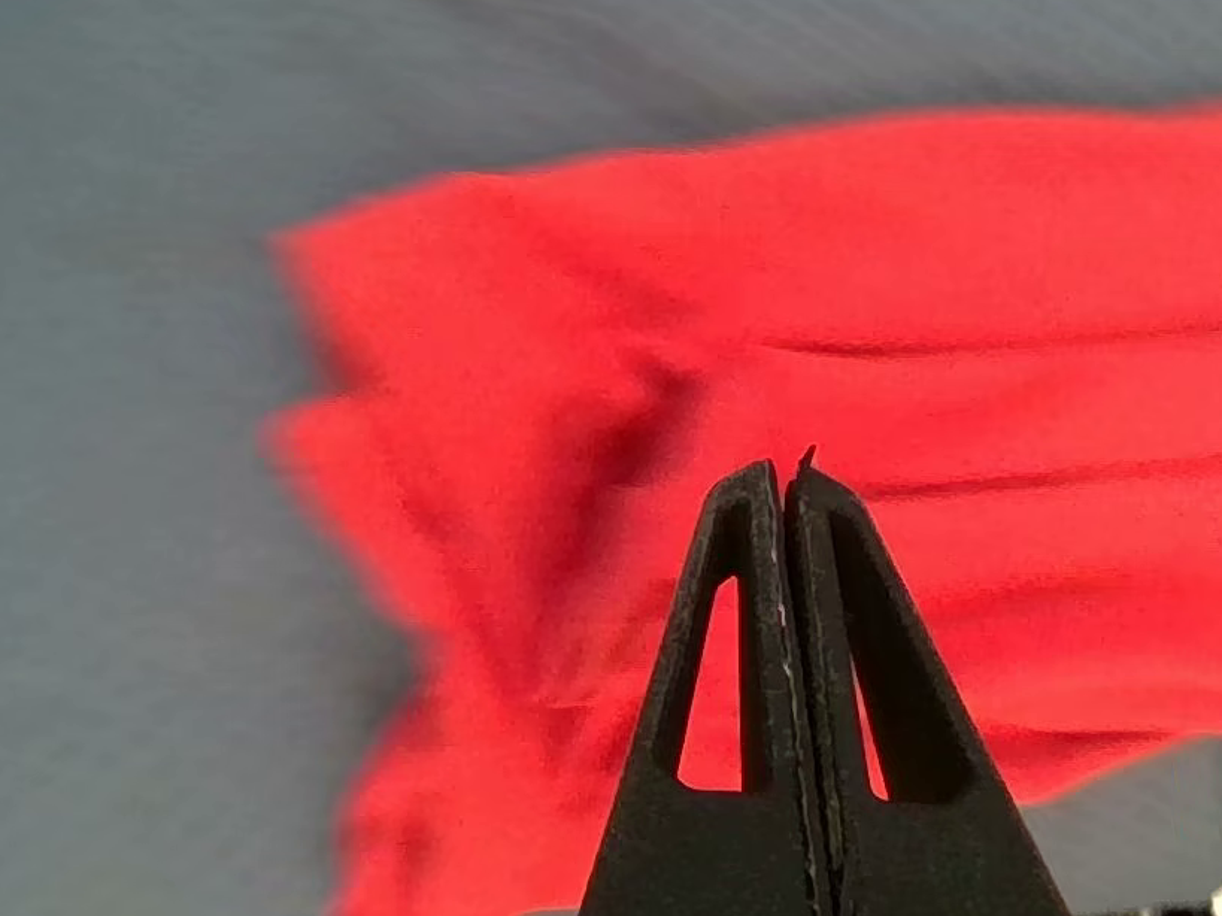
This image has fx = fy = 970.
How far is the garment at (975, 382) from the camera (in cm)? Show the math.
Real span ≈ 16.0 cm
Endpoints: (939, 113), (1033, 801)
Span in the image = √((1033 - 939)² + (801 - 113)²) = 694 px
Distance from the camera = focal length × real span / span in the image = 970 × 16.0 / 694 = 22.4 cm
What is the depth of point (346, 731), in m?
0.208
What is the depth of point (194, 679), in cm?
20.1
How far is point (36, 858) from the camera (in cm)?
20.4
